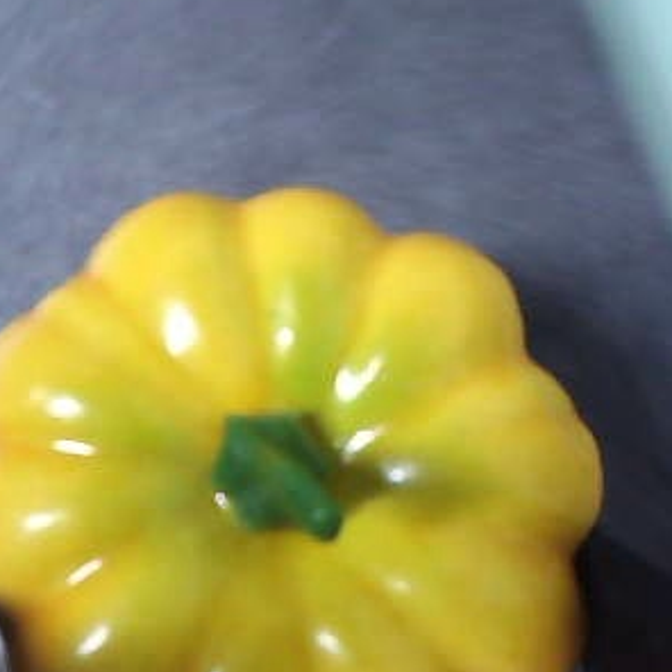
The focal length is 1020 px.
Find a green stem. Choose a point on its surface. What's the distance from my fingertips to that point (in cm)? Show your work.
Where the fingertips would meet: at (273, 569), depth ~ 12.3 cm
Green stem: at (275, 462), depth ~ 9.9 cm
Forward = object depth - fingertip depth = 9.9 - 12.3 = -2.4 cm
Right of the fingertips ~ 0.0 cm
Down from the fingertips ~ -1.6 cm
Straight-line distance = sqrt(forward**2 + right**2 + down**2) = sqrt((-2.4)**2 + 0.0**2 + (-1.6)**2) = 2.9 cm
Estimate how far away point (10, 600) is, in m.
0.102
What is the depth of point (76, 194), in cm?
21.8
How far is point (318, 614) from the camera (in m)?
0.100
